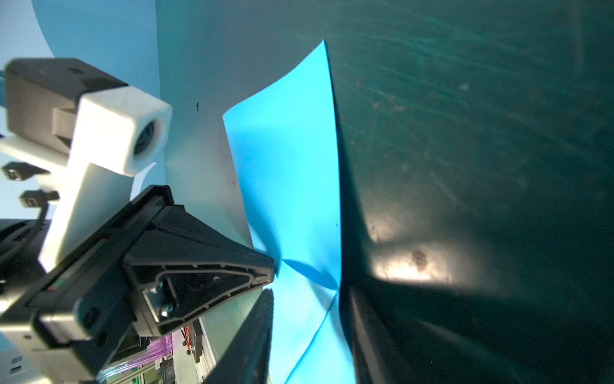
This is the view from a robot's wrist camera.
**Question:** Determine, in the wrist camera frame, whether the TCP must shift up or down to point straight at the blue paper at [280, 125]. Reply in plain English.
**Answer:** Shift up.

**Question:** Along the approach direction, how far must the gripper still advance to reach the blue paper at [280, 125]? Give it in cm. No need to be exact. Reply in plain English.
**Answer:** 6 cm in the pointing direction.

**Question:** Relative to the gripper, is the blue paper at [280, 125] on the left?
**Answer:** yes

